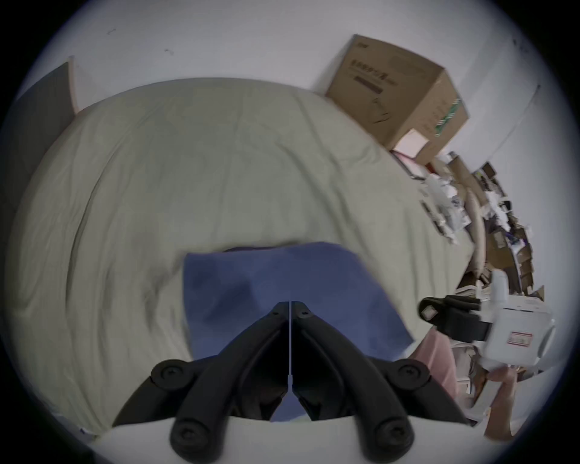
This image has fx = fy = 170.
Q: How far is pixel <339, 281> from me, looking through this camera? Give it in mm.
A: 212 millimeters.
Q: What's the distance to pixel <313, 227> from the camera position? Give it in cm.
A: 27 centimeters.
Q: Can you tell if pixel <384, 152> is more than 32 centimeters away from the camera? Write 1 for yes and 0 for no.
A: 1
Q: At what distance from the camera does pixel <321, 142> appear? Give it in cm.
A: 43 centimeters.
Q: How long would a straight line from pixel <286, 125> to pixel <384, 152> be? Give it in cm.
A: 44 centimeters.
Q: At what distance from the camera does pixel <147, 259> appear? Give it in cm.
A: 17 centimeters.
